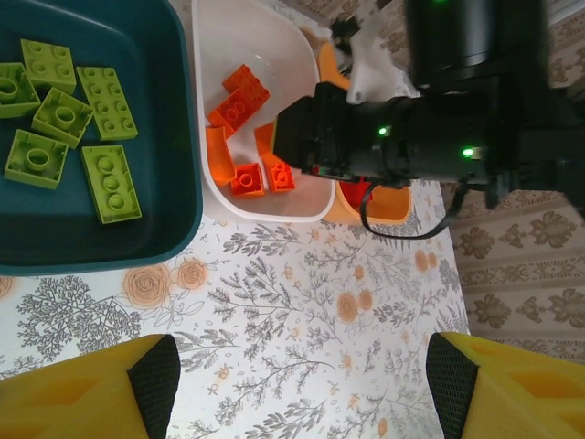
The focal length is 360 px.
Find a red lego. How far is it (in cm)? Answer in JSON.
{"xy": [247, 185], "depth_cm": 37.1}
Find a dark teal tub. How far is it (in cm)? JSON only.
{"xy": [51, 230], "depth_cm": 26.4}
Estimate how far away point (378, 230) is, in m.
0.552
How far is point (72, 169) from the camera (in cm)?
28.2
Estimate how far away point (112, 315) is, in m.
0.283
